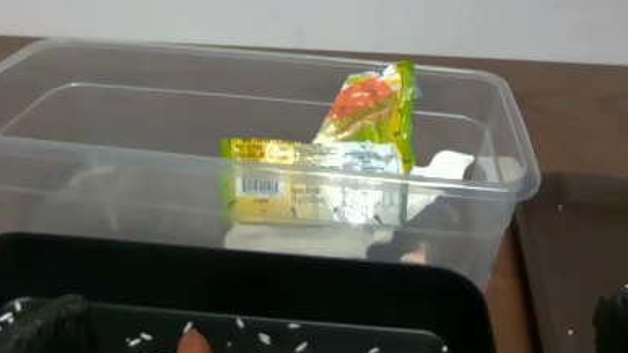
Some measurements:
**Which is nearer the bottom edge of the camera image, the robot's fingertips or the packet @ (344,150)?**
the robot's fingertips

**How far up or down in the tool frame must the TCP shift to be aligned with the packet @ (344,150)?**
down 7.9 centimetres

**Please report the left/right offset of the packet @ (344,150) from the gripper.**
left 0.5 centimetres

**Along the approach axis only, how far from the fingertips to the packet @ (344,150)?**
21.6 centimetres

